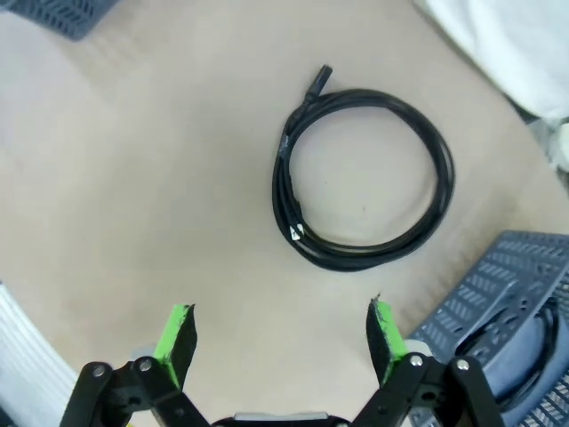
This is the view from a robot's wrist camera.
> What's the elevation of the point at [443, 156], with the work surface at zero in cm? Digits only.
1.5
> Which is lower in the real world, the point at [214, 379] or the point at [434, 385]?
point at [214, 379]
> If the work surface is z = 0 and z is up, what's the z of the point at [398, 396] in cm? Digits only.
22.1
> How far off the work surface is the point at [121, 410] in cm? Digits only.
21.7
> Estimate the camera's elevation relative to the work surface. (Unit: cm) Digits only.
29.3
